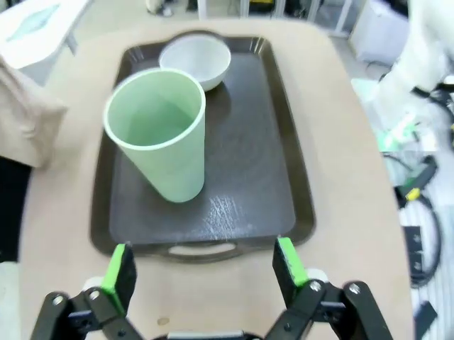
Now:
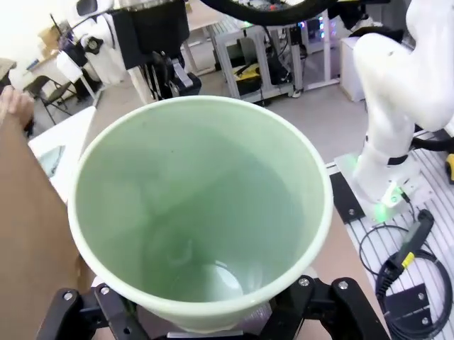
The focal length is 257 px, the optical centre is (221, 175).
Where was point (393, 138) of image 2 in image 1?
[426, 67]
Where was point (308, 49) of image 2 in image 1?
[326, 1]
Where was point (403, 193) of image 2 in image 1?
[413, 132]
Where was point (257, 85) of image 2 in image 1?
[268, 9]
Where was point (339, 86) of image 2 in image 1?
[347, 41]
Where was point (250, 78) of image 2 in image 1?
[264, 3]
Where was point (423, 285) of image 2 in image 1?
[418, 228]
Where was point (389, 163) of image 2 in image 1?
[413, 91]
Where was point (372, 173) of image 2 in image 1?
[393, 98]
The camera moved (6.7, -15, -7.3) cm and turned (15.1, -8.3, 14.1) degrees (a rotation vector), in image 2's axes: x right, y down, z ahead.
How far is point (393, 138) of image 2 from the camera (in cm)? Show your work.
Same point in image 1: (426, 67)
Lens distortion: too large to triangulate
Estimated depth: about 44.7 cm
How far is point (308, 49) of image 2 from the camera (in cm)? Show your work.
Same point in image 1: (326, 1)
Lens distortion: too large to triangulate
Estimated depth: about 253.4 cm
